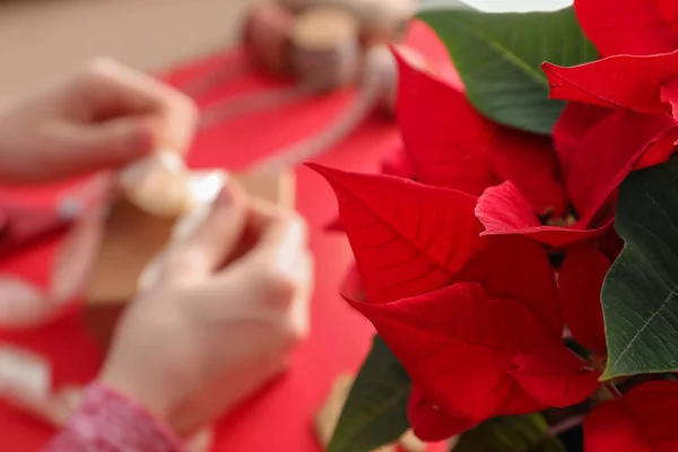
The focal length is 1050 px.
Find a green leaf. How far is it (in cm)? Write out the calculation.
Position in the image: (512, 60)
Endpoints: (419, 17), (591, 60)
Size in pixels = sqrt((591 - 419)**2 + (60 - 17)**2) = 177 px
True size ~ 8.5 cm
Distance from the camera = focal length * true size / size in pixels = 1050 * 8.5 / 177 = 50.4 cm
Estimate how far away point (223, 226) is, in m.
0.73
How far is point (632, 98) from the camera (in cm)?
43.9
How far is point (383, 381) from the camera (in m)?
0.49
